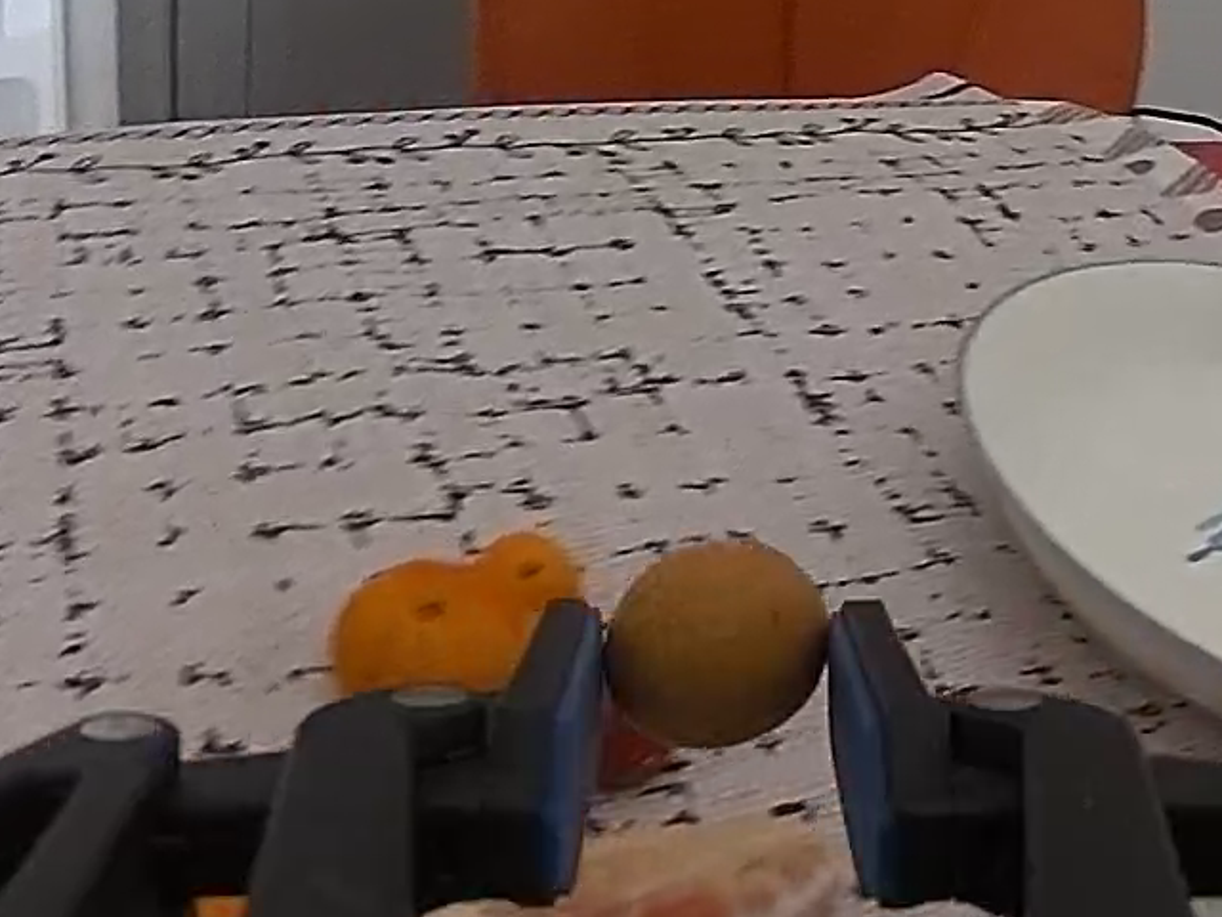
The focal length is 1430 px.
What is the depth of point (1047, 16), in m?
0.909
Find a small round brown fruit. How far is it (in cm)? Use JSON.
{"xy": [720, 621], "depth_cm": 14.2}
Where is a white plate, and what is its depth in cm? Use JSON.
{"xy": [1188, 432], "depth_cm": 39.1}
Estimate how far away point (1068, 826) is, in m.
0.084
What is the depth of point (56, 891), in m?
0.070
